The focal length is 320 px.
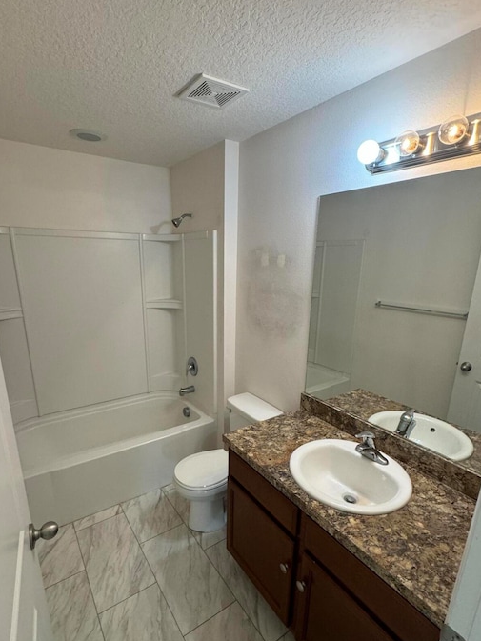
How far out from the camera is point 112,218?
260cm

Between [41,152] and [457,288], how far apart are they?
2592 millimetres

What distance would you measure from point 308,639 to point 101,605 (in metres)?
1.00

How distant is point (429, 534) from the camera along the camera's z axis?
3.20ft

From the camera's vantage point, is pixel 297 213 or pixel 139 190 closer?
pixel 297 213

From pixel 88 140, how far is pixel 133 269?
36.3 inches

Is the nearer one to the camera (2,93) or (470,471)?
(470,471)

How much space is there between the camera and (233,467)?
1492mm

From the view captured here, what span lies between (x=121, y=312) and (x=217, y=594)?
6.80ft

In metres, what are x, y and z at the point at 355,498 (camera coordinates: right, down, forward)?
(0.48, 0.75, 1.31)

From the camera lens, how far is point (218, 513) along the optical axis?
193cm

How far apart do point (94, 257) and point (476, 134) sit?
7.75 ft

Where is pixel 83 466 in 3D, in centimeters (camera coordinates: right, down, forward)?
(-100, 93, 195)

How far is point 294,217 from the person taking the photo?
6.00 feet

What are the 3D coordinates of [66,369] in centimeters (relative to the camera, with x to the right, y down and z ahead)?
(-139, 40, 252)

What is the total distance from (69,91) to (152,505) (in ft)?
7.77

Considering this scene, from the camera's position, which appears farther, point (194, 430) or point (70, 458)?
point (194, 430)

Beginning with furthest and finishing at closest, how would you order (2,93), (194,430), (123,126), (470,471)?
(194,430)
(123,126)
(2,93)
(470,471)

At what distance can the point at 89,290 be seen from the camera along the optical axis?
2552 mm

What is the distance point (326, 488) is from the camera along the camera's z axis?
1.33 metres

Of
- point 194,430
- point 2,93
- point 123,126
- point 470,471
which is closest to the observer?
point 470,471

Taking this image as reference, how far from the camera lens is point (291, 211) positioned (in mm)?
1846

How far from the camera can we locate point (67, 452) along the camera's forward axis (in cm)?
247
